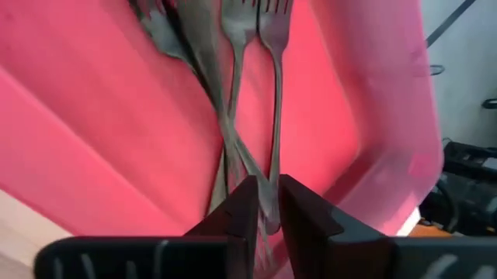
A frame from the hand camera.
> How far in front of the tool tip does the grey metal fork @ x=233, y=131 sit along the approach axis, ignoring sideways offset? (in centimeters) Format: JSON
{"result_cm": 5.8}
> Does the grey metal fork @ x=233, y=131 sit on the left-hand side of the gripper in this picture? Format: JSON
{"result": true}
